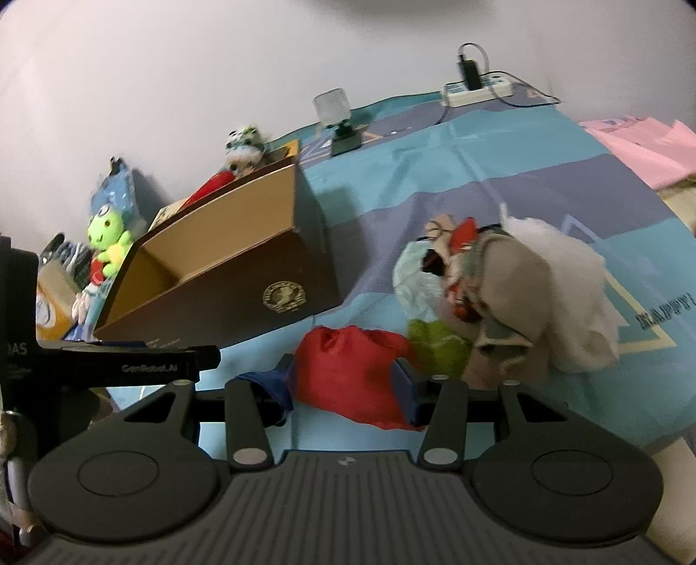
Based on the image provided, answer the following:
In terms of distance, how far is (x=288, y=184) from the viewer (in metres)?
0.431

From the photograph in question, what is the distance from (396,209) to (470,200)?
3.99 inches

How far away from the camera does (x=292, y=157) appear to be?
16.07 inches

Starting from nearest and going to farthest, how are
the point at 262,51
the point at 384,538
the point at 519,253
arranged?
1. the point at 384,538
2. the point at 519,253
3. the point at 262,51

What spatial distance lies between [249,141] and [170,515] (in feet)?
2.662

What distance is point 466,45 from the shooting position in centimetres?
56.6

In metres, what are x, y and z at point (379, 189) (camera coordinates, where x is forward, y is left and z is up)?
(0.476, -0.047, 0.144)

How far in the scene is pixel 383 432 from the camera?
9.29 inches

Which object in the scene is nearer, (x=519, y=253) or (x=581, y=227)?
(x=519, y=253)

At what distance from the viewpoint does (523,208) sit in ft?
1.125

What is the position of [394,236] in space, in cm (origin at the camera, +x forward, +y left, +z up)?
(39.0, -5.6, 5.9)

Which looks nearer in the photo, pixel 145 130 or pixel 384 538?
pixel 384 538

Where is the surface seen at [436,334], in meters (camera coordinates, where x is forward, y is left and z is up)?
(0.241, -0.067, -0.038)

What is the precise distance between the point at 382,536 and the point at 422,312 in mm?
247

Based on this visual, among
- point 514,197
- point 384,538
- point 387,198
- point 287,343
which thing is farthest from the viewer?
point 387,198

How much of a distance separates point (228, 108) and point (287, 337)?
649mm

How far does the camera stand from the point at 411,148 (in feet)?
1.721

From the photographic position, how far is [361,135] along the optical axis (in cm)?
65.3

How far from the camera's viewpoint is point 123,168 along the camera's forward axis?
2.355 feet

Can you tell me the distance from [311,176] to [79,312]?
0.662 meters

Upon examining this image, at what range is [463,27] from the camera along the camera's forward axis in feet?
1.746

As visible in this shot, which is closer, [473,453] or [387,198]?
[473,453]

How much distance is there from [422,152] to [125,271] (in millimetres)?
507
